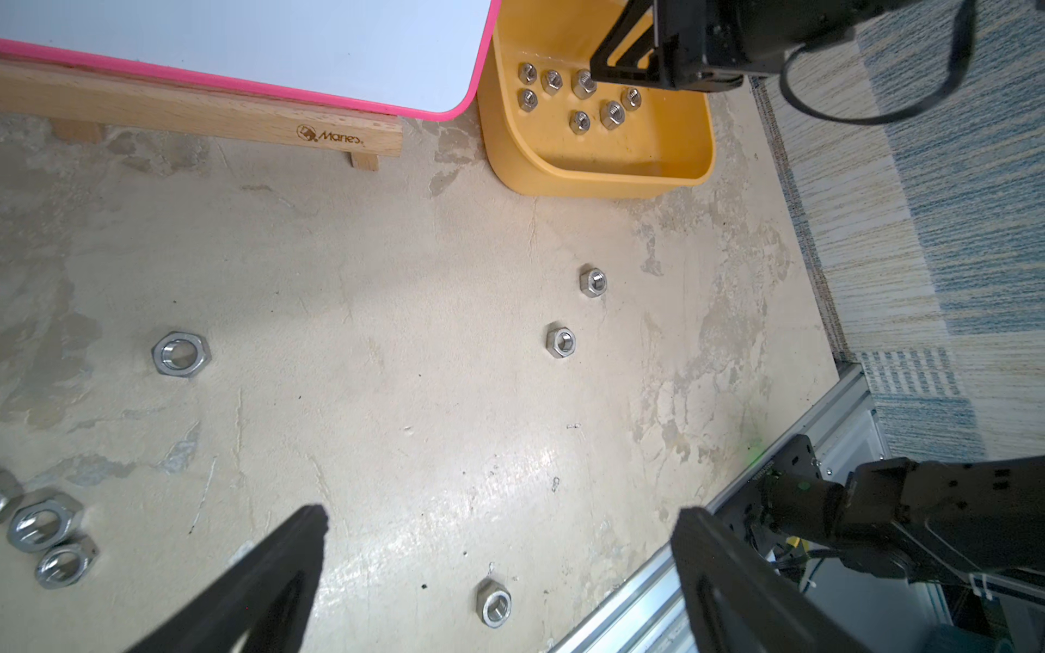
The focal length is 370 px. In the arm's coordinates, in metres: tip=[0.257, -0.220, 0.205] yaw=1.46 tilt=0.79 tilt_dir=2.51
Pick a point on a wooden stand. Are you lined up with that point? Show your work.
Wooden stand: pixel (225, 122)
Going straight down, the gripper lands at: (387, 441)
Error right in the image ≈ -0.102 m
Error up in the image ≈ 0.166 m
Image right, in the arm's axes = (cos(yaw), sin(yaw)) = (cos(1.46), sin(1.46)) = (0.111, 0.994)
Image up, in the arm's axes = (-sin(yaw), cos(yaw)) = (-0.994, 0.111)
Move = error right × image right + error up × image up = -0.102 × (0.111, 0.994) + 0.166 × (-0.994, 0.111) = (-0.176, -0.083) m
Target = tip + move = (0.257, -0.220) + (-0.176, -0.083) = (0.081, -0.303) m
Distance to move = √((-0.176)² + (-0.083)²) = 0.195 m
Lined up (within 0.02 m)? 0.195 ≥ 0.02, so no
